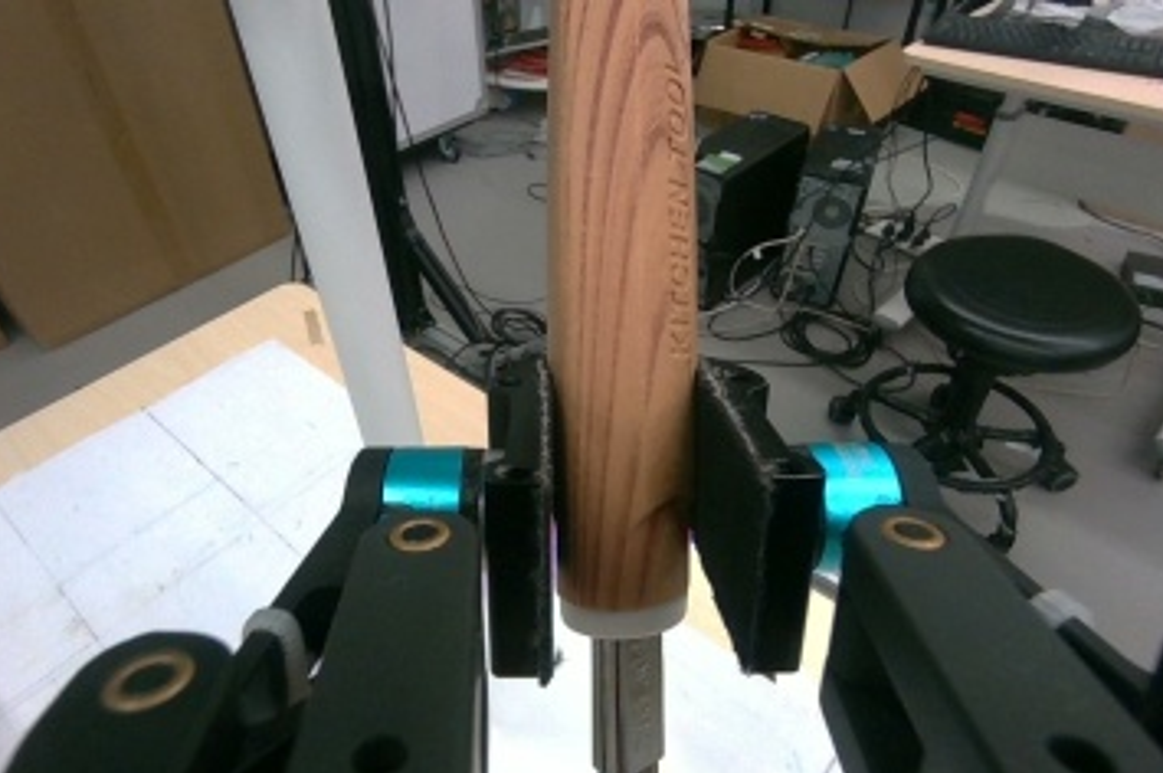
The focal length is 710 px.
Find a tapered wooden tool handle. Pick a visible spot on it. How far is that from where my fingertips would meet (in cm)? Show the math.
Where the fingertips would meet: pixel (602, 433), depth ≈ 11.2 cm
Tapered wooden tool handle: pixel (620, 237), depth ≈ 9.4 cm
Ahead = object depth - fingertip depth = 9.4 - 11.2 = -1.8 cm
Right of the fingertips ≈ 0.1 cm
Down from the fingertips ≈ -2.7 cm
Distance = √(ahead² + right² + down²) = √((-1.8)² + 0.1² + (-2.7)²) = 3.2 cm
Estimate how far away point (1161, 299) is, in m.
1.76
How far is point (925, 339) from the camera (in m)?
1.68
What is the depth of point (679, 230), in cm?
9.6
